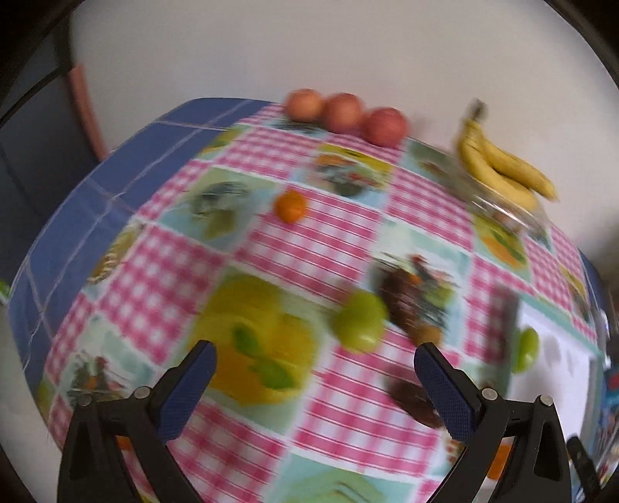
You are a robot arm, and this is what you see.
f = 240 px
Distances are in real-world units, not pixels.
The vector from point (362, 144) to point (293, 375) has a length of 13.8 inches.
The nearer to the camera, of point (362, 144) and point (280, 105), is point (362, 144).
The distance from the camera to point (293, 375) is 6.8 inches.
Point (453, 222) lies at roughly 10.2 inches from the camera.
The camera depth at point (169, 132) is 14.1 inches.
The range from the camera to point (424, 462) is 5.4 inches.
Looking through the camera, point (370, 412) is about 6.3 inches away.
